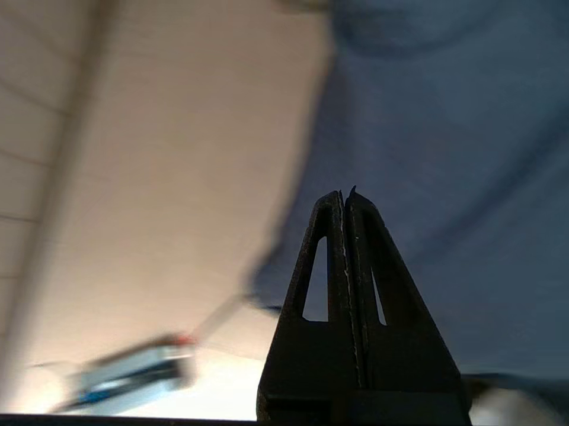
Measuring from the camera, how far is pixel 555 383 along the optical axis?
1.044ft

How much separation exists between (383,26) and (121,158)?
3.116ft

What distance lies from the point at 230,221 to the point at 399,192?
2.528ft

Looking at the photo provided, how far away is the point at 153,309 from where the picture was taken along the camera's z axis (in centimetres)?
99.8

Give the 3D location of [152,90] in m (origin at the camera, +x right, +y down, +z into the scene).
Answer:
(-0.350, -0.326, 1.056)

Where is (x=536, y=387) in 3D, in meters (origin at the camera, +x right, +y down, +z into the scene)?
(0.233, 0.163, 0.339)

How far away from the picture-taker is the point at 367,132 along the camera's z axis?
245mm

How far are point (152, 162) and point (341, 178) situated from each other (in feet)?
2.88

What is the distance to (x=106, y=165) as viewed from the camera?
1069 millimetres

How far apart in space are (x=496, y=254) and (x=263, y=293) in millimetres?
185

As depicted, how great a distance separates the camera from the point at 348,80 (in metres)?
0.25

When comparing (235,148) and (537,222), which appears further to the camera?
(235,148)

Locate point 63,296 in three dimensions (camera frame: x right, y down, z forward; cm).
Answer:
(-58.0, 22.0, 104.9)

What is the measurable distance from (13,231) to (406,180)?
3.568 feet

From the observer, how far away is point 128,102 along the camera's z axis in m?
1.07

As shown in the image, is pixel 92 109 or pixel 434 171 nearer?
pixel 434 171

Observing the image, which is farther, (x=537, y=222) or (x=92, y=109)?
(x=92, y=109)

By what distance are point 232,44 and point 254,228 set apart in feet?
1.58

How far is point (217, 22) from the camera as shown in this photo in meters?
1.02

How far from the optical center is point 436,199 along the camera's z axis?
240 millimetres

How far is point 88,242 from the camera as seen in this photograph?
1055mm
